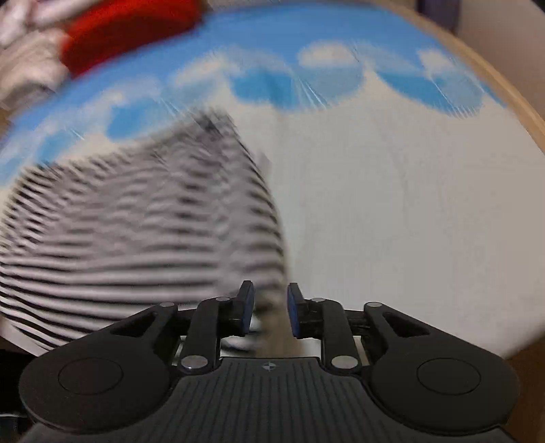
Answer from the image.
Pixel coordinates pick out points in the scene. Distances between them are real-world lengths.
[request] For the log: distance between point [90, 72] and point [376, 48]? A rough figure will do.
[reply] ~104 cm.
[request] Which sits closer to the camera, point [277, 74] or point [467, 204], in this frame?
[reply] Point [467, 204].
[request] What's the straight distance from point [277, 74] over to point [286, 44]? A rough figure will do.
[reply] ~17 cm.
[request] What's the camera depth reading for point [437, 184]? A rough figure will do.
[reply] ~28 cm.
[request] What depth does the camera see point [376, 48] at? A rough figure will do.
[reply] ~48 cm.
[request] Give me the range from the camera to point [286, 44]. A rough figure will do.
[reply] ~52 cm.
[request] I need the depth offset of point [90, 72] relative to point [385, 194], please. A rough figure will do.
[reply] ~40 cm.
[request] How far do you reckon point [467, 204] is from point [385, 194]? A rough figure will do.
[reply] ~12 cm.
